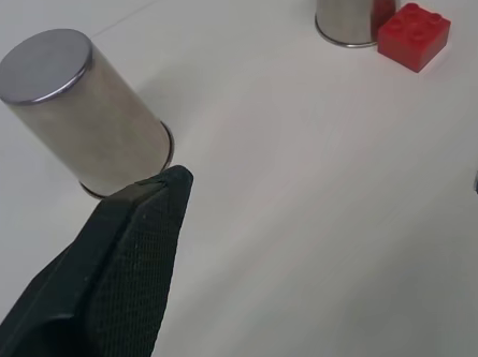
**Let's figure out how wide the block at (414, 34) is.**
0.036 m

**Estimate the distance between the camera and the block at (414, 34).**
0.246 m

